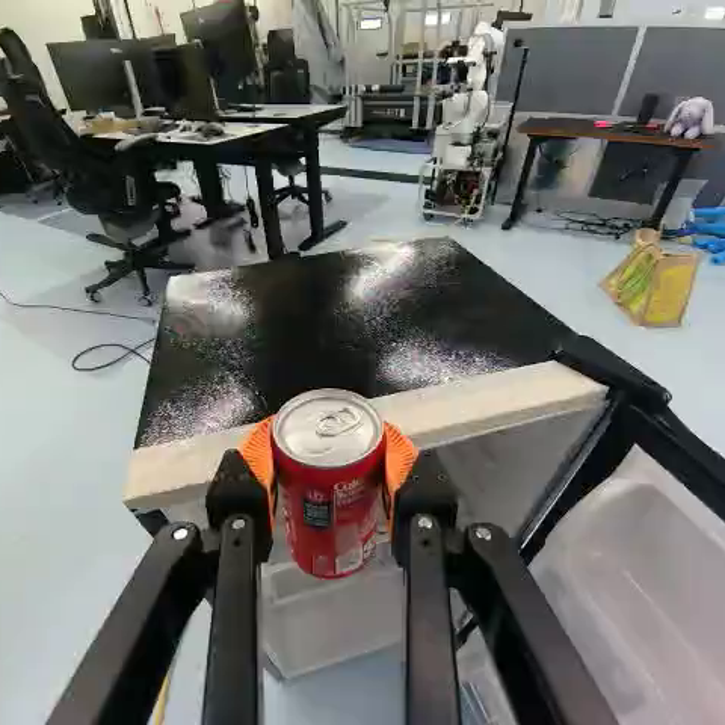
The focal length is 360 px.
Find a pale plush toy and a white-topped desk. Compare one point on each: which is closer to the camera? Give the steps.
Pale plush toy: pixel (689, 117), depth ≈ 193.8 cm
White-topped desk: pixel (209, 139), depth ≈ 170.1 cm
Depths: 170.1 < 193.8
Closer: white-topped desk
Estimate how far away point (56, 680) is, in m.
0.815
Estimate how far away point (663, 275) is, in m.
1.668
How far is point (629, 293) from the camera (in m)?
1.879
